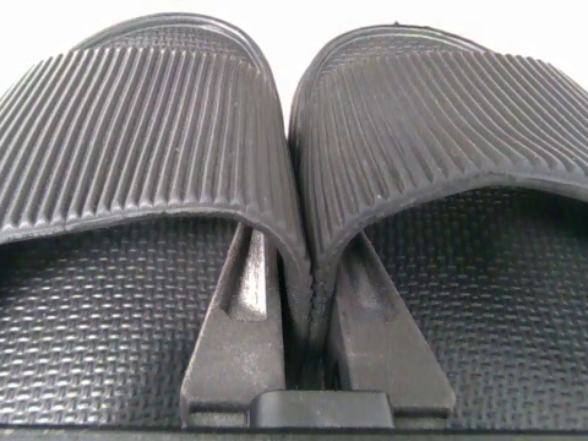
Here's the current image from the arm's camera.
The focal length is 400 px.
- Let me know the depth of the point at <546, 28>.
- Approx. 24.5 centimetres.
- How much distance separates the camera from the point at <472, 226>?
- Approx. 12.3 centimetres.
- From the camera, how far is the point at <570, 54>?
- Approx. 25.0 centimetres.
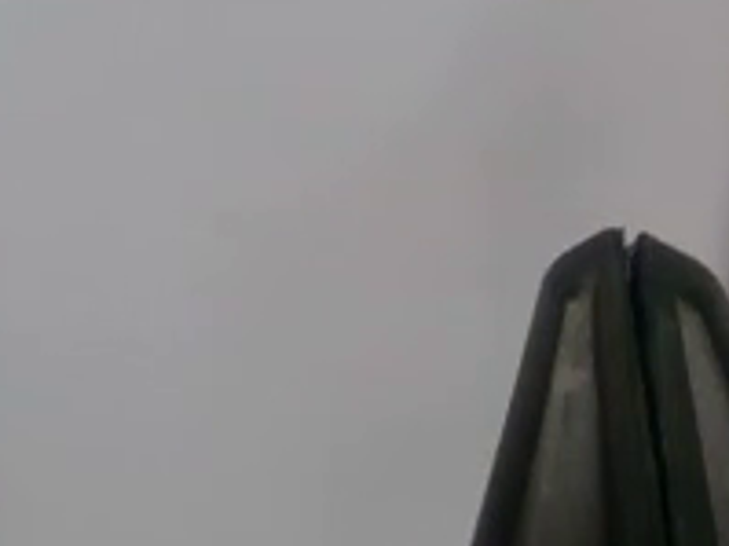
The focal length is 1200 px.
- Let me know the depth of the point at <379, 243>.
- Approx. 79.5 centimetres.
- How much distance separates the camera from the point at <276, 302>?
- Approx. 82.7 centimetres.
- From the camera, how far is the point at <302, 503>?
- Approx. 95.5 centimetres.
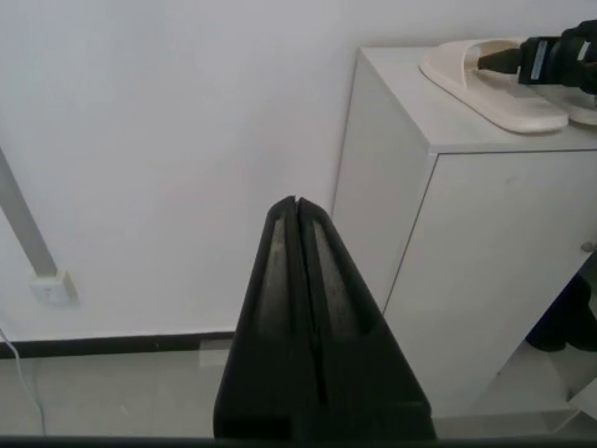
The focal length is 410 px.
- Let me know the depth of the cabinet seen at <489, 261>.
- Approx. 53.9 centimetres.
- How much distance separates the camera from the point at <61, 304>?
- Approx. 89.2 centimetres.
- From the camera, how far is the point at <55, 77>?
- Approx. 58.5 centimetres.
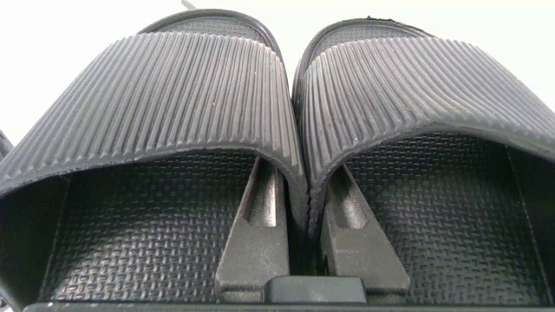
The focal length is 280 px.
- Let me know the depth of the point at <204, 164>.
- Approx. 10.0 centimetres.
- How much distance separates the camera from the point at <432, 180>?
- Approx. 10.2 centimetres.
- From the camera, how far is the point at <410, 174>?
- Approx. 10.4 centimetres.
